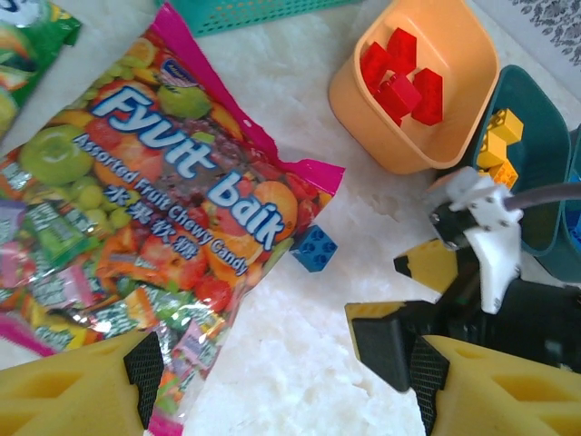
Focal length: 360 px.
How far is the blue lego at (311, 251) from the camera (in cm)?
34.1
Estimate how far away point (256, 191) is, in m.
0.272
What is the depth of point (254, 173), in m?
0.275
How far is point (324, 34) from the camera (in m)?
0.412
